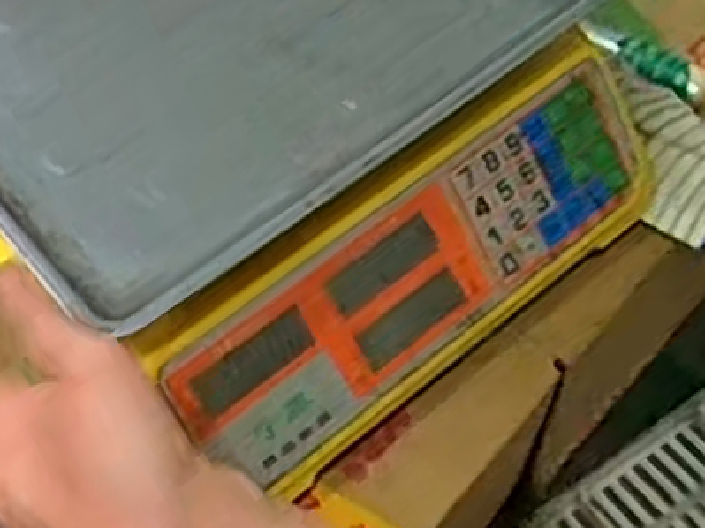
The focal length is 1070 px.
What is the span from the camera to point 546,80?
566mm

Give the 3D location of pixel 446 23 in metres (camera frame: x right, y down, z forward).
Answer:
(0.044, -0.117, 0.536)

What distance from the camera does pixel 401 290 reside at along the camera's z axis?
55.0cm

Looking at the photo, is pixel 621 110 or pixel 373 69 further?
pixel 621 110

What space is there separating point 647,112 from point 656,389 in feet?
2.381

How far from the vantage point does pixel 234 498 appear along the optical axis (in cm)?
33.9

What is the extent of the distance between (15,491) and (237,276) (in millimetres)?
159

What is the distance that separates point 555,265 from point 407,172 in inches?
4.32

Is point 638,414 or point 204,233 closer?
point 204,233

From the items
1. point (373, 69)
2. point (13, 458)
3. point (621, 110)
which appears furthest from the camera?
point (621, 110)

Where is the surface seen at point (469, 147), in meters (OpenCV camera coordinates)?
(0.056, -0.058, 0.547)

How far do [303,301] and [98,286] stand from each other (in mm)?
102

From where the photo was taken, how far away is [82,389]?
34.0 centimetres

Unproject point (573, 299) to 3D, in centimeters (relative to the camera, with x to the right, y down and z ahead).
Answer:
(11.4, 1.8, 59.5)

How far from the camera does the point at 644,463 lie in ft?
2.713

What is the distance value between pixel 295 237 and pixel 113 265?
0.085 metres

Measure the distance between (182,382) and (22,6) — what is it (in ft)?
0.679

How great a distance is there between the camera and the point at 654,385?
1.283 meters

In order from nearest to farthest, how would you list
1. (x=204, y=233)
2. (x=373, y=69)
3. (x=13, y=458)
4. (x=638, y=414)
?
(x=13, y=458)
(x=204, y=233)
(x=373, y=69)
(x=638, y=414)

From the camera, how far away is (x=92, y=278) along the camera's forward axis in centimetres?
44.8

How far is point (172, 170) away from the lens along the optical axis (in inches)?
19.10

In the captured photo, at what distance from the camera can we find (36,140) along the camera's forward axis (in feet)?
1.578

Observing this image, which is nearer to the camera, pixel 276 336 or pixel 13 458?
pixel 13 458
